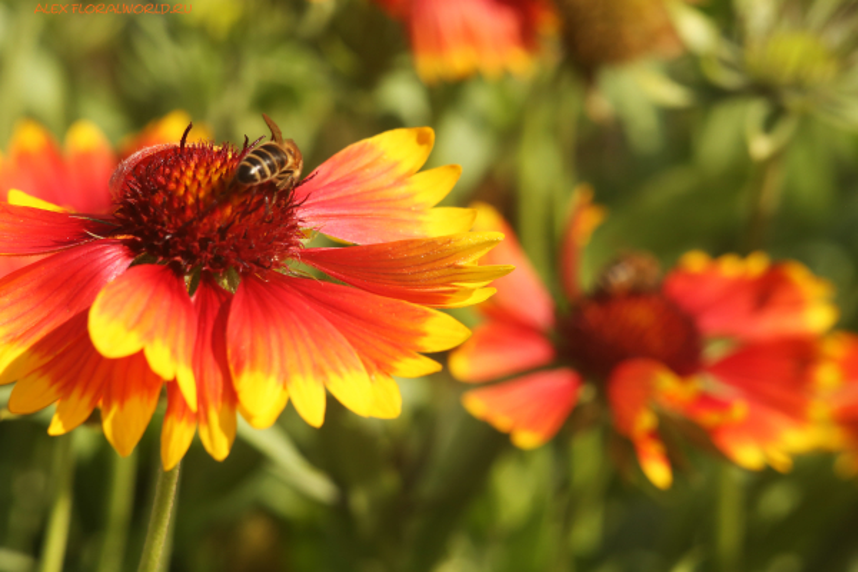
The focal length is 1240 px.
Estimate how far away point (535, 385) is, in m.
0.229
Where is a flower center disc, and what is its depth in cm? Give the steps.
Position in the image: (203, 210)
Edge pixels: (112, 183), (301, 240)
Size in pixels = sqrt((301 - 112)**2 + (240 - 183)**2) = 197 px
Actual size ~ 2.8 cm
Distance from the camera = focal length * actual size / size in pixels = 1240 * 2.8 / 197 = 17.6 cm
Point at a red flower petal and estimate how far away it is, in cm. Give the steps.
Position in the image: (416, 268)
Edge pixels: (302, 260), (511, 270)
Size in pixels = sqrt((511 - 302)**2 + (270 - 260)**2) = 209 px
Actual size ~ 2.8 cm
Distance from the camera = focal length * actual size / size in pixels = 1240 * 2.8 / 209 = 16.6 cm
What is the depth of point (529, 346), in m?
0.238
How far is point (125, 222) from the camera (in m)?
0.177
